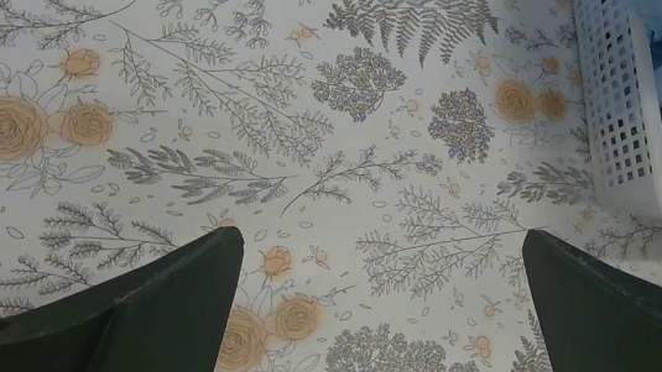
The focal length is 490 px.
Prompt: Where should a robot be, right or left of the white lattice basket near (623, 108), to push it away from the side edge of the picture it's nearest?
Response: right

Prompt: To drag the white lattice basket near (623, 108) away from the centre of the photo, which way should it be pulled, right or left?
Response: right

